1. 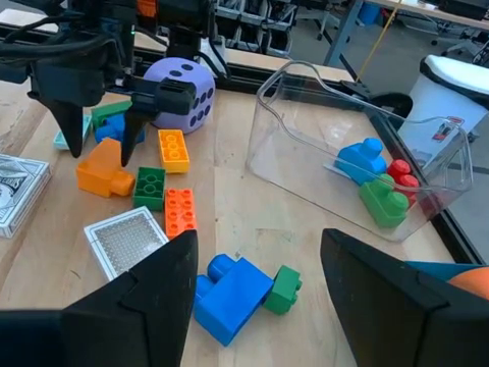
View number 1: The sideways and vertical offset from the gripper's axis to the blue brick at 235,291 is 0.1 inches left and 5.1 inches down.
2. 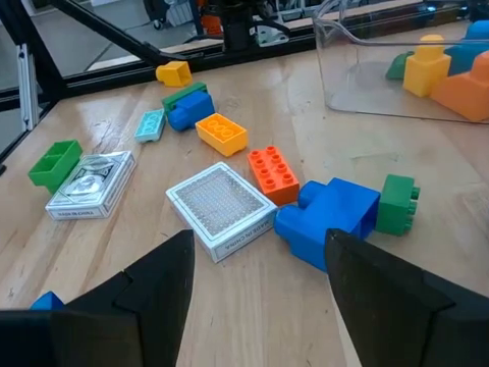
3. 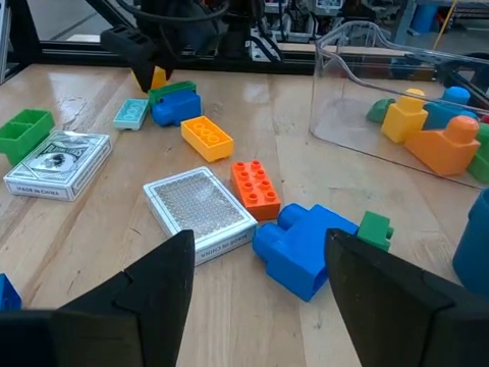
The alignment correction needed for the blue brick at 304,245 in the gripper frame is 1.8 inches right and 2.6 inches down.
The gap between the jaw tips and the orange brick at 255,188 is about 7.6 inches.
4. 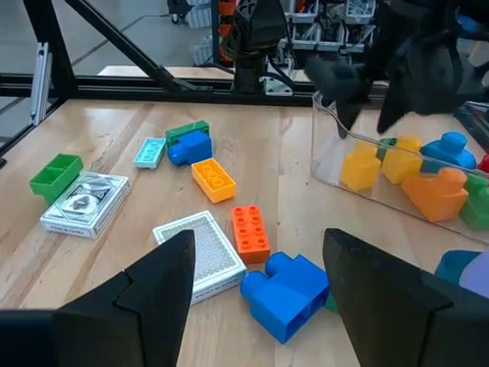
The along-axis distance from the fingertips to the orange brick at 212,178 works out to 11.4 inches.
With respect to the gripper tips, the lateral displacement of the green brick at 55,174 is 8.8 inches left.
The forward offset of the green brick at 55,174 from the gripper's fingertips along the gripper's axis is 11.4 inches.
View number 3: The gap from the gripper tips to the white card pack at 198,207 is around 6.9 inches.
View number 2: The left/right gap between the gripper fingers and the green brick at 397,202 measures 4.3 inches right.
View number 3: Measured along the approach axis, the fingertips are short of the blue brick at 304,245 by 4.3 inches.
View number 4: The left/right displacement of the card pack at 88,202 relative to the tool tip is 6.9 inches left.
